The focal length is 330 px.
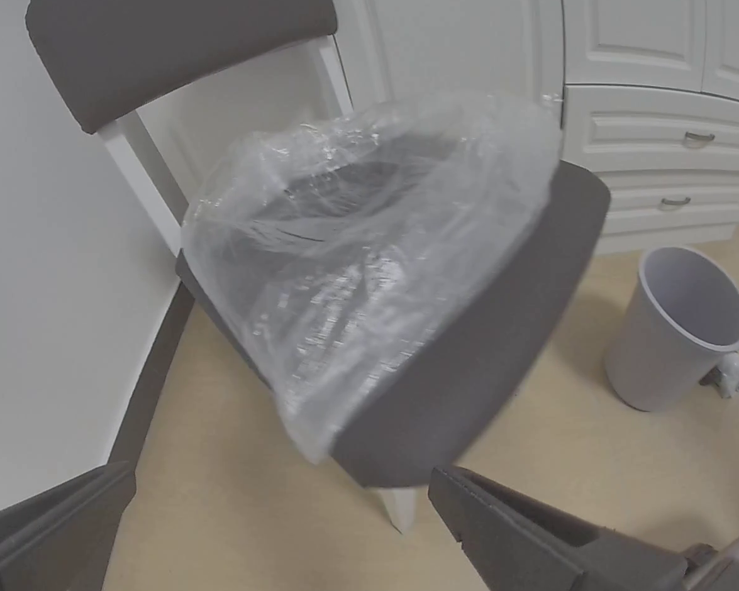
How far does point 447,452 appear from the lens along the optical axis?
161mm

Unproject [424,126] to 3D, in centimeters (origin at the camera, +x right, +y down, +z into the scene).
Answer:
(6.5, -17.7, 33.3)

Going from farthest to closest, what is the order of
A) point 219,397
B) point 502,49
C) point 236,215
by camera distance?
1. point 219,397
2. point 502,49
3. point 236,215

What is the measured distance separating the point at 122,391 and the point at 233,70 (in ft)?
2.337

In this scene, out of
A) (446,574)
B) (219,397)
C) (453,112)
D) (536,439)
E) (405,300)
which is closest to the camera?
(405,300)

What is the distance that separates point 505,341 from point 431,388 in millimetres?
56

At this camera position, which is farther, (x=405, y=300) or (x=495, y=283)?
(x=495, y=283)

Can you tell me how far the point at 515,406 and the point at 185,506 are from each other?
26.64 inches

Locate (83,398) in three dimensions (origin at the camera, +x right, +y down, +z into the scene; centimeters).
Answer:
(-56.1, 21.1, 46.6)

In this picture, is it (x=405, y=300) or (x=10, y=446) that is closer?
(x=405, y=300)

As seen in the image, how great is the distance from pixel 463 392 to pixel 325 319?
0.275 feet

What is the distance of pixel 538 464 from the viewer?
1.716ft

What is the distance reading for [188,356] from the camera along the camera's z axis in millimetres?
777

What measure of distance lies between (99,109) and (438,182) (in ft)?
1.098

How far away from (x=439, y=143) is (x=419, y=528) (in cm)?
54.9

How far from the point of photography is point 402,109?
0.348 meters

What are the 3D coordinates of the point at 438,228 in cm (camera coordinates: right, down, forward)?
(4.2, -4.0, 20.0)

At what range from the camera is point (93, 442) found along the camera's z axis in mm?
464

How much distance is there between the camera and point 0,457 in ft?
0.859

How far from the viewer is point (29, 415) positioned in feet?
1.107

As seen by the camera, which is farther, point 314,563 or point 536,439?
point 536,439

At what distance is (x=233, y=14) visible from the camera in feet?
0.950

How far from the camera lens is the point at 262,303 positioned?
0.177m
